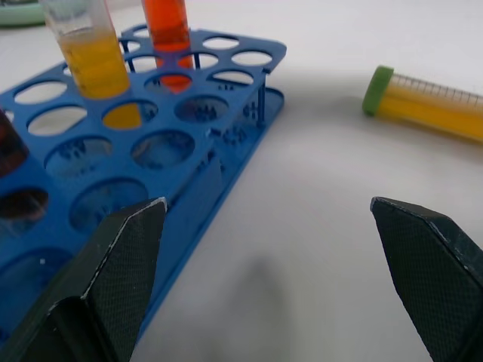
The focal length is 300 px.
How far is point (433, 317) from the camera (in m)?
0.070
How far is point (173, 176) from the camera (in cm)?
11.9
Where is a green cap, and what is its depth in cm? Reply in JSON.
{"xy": [383, 75], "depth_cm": 21.1}
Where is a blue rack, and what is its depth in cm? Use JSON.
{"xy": [195, 141], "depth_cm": 13.5}
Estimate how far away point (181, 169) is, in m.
0.122
